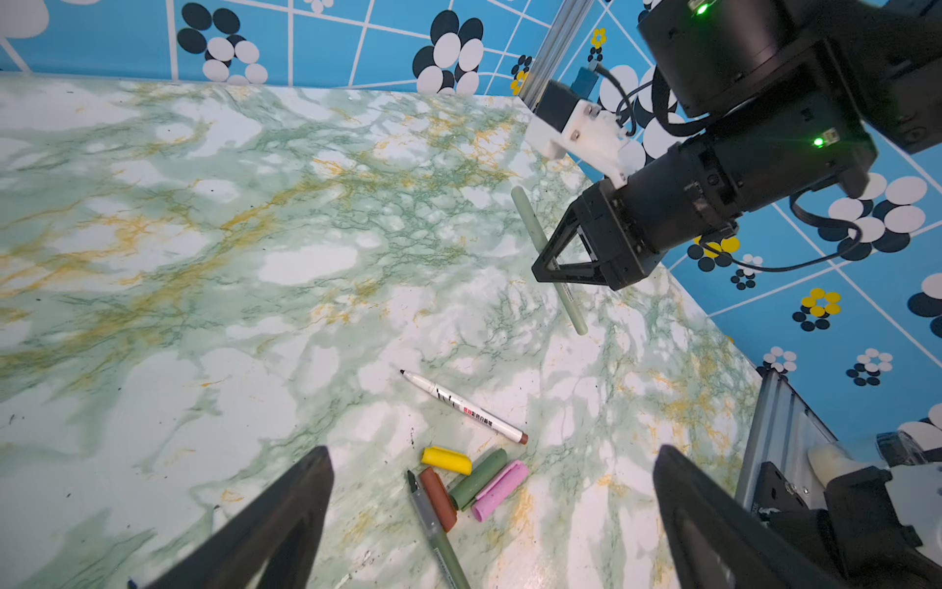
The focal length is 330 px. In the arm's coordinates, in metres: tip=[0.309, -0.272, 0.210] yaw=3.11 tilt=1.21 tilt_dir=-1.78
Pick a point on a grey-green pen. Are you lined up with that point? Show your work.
Grey-green pen: at (433, 528)
Where the gripper would land if lowered vertically: (365, 529)
Gap right in the image ≈ 0.046 m
Gap up in the image ≈ 0.000 m
Image right, in the arm's axes = (cos(yaw), sin(yaw)) = (cos(3.11), sin(3.11)) = (-1.000, 0.032)
Image up, in the arm's axes = (-sin(yaw), cos(yaw)) = (-0.032, -1.000)
Move = gap right · image right + gap up · image up = 0.046 · (-1.000, 0.032) + 0.000 · (-0.032, -1.000) = (-0.046, 0.001) m
Target = tip + move = (0.309, -0.272) + (-0.046, 0.001) = (0.263, -0.271) m
Length of the move = √((-0.046)² + 0.001²) = 0.046 m
Lined up (within 0.02 m)? 0.046 ≥ 0.02, so no
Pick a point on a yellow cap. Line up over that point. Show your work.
Yellow cap: at (436, 457)
Where the gripper would land if lowered vertically: (365, 529)
Gap right in the image ≈ 0.044 m
Gap up in the image ≈ 0.043 m
Image right, in the arm's axes = (cos(yaw), sin(yaw)) = (cos(3.11), sin(3.11)) = (-1.000, 0.032)
Image up, in the arm's axes = (-sin(yaw), cos(yaw)) = (-0.032, -1.000)
Move = gap right · image right + gap up · image up = 0.044 · (-1.000, 0.032) + 0.043 · (-0.032, -1.000) = (-0.045, -0.042) m
Target = tip + move = (0.309, -0.272) + (-0.045, -0.042) = (0.264, -0.314) m
Length of the move = √((-0.045)² + (-0.042)²) = 0.062 m
Lined up already (within 0.02 m)? 0.062 ≥ 0.02, so no
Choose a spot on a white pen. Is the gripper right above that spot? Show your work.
White pen: at (420, 381)
Where the gripper would land if lowered vertically: (365, 529)
Gap right in the image ≈ 0.022 m
Gap up in the image ≈ 0.099 m
Image right, in the arm's axes = (cos(yaw), sin(yaw)) = (cos(3.11), sin(3.11)) = (-1.000, 0.032)
Image up, in the arm's axes = (-sin(yaw), cos(yaw)) = (-0.032, -1.000)
Move = gap right · image right + gap up · image up = 0.022 · (-1.000, 0.032) + 0.099 · (-0.032, -1.000) = (-0.025, -0.098) m
Target = tip + move = (0.309, -0.272) + (-0.025, -0.098) = (0.284, -0.370) m
Length of the move = √((-0.025)² + (-0.098)²) = 0.101 m
Lined up (within 0.02 m)? 0.101 ≥ 0.02, so no
